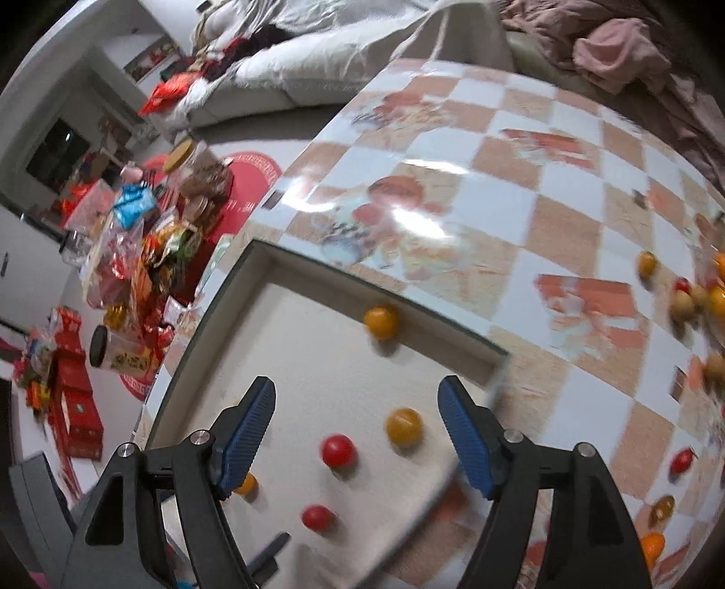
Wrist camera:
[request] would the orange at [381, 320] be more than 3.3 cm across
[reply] no
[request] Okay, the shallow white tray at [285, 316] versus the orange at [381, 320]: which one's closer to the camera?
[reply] That's the orange.
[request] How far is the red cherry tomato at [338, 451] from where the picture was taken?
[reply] 15.1 cm or so.
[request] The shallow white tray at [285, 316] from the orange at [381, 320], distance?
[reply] Around 8.4 cm, point to point.
